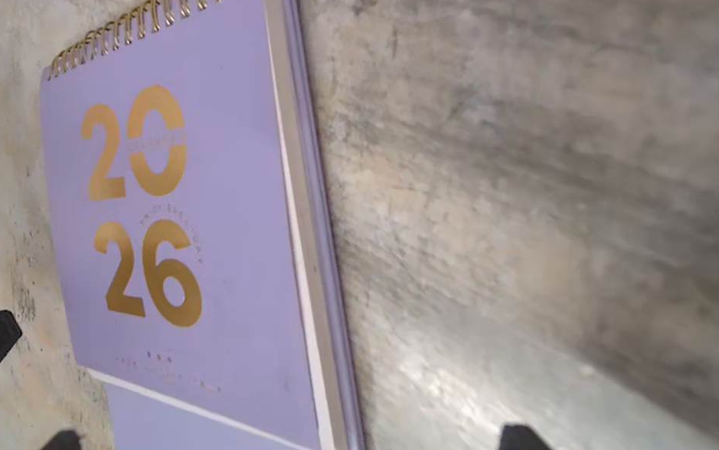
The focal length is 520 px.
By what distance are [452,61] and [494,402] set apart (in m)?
0.076

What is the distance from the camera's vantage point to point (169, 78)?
162 millimetres

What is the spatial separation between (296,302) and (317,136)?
45 millimetres

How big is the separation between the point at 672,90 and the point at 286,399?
0.390ft

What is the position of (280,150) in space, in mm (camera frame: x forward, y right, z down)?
(142, -23, -20)

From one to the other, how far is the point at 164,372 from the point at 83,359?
0.063 m

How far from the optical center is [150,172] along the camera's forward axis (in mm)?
175

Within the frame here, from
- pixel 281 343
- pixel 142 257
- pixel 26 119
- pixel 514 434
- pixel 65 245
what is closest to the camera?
pixel 514 434

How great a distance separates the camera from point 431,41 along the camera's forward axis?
0.411 ft

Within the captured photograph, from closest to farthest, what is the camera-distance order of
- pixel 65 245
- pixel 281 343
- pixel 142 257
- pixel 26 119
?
pixel 281 343
pixel 142 257
pixel 65 245
pixel 26 119

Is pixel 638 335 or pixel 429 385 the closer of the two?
pixel 638 335

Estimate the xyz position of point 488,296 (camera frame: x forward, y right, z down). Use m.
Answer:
(0.129, 0.029, 0.015)

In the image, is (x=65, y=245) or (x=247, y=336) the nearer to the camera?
(x=247, y=336)

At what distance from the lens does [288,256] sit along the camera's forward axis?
146 millimetres

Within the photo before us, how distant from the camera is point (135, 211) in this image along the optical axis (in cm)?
18.3

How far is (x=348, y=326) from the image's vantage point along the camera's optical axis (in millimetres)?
155

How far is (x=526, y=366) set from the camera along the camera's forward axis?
0.417 feet

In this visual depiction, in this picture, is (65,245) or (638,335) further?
(65,245)

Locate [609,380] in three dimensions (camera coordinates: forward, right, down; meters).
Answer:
(0.118, 0.050, 0.029)

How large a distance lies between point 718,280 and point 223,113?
0.122m

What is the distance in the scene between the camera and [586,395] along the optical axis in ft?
0.397

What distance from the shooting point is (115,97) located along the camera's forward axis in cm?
18.1

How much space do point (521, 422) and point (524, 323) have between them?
0.022 meters
